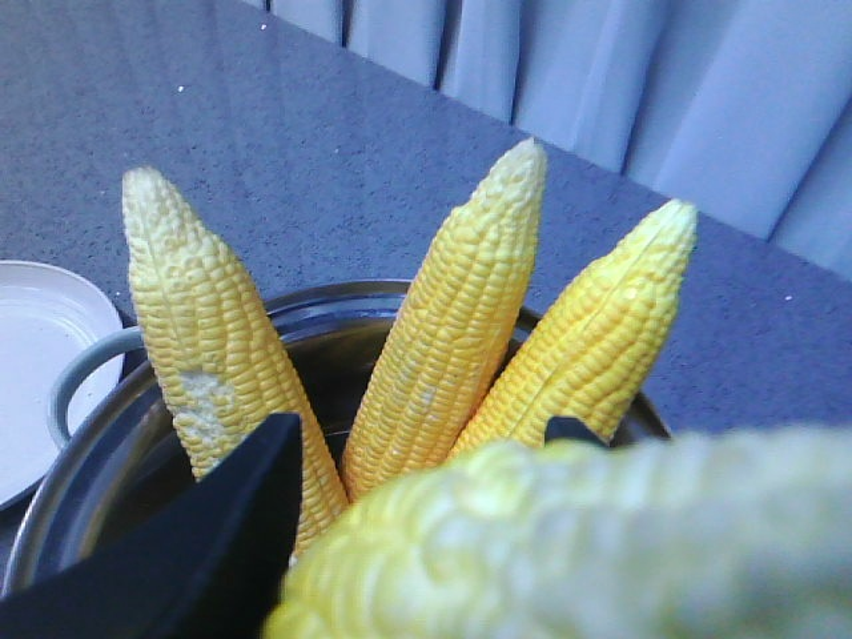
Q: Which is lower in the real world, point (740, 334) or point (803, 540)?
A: point (740, 334)
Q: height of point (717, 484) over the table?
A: 12.1 in
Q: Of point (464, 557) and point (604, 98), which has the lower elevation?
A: point (604, 98)
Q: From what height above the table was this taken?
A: 14.2 in
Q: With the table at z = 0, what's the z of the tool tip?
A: 9.9 in
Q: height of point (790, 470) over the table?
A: 12.2 in
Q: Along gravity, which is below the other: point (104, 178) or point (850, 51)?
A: point (104, 178)
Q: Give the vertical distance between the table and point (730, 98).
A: 4.4 in
